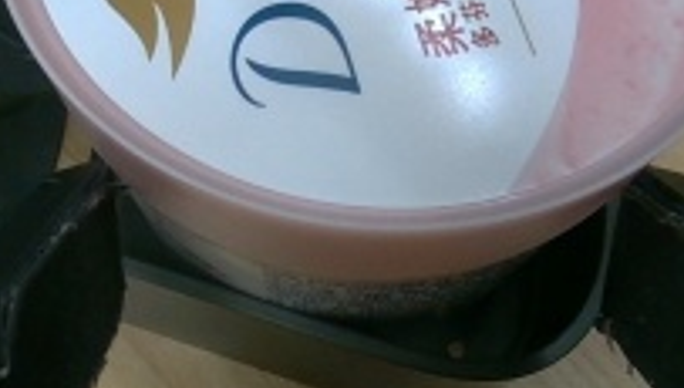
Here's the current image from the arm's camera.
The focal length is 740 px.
Estimate how far from the lens point column 530, row 140 is. Tell me briefly.

Roughly 0.068 m from the viewpoint.

How far back from the lens is point column 25, row 18? Tell me briefly.

Somewhere near 0.070 m.

Distance of point column 362, row 11 relative to point column 207, row 204? Tell me briefly.

Close to 0.024 m.

Checking: how far is point column 587, row 146 from my camera right now? Tell me briefly.

0.069 m, roughly.

